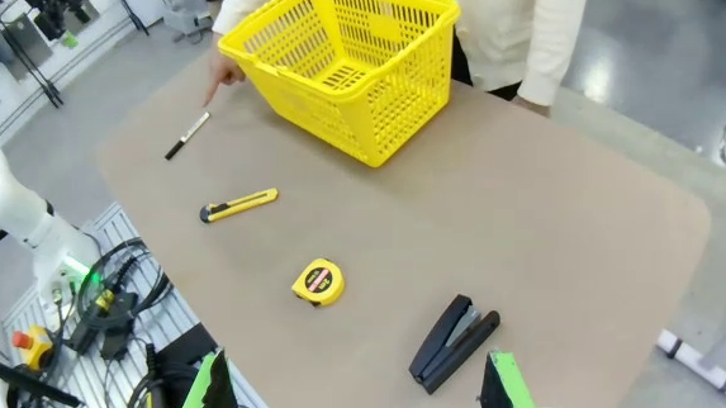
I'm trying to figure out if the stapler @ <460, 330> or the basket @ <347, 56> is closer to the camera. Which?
stapler
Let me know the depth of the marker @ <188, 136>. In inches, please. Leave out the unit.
36.2
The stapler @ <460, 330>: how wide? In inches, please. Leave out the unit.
2.0
